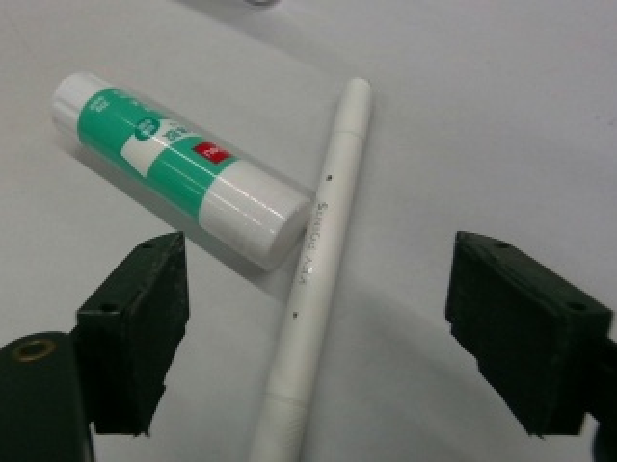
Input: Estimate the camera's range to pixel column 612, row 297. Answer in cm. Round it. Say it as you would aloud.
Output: fourteen centimetres
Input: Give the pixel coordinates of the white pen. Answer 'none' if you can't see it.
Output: column 317, row 253
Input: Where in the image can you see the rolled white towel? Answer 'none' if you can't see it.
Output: none
